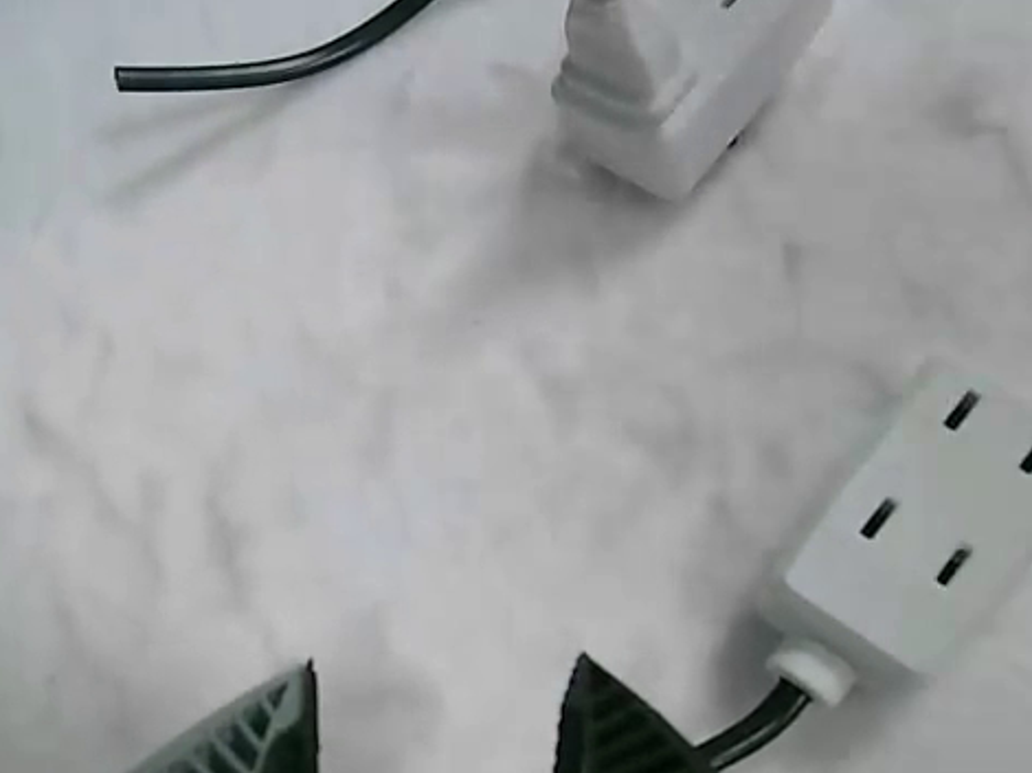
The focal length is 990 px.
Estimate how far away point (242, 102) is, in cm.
22.3
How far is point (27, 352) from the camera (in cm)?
21.6
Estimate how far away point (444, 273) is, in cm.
19.8
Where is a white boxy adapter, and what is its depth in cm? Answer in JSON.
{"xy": [683, 77], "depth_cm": 16.8}
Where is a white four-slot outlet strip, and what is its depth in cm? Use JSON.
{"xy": [936, 525], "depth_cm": 14.4}
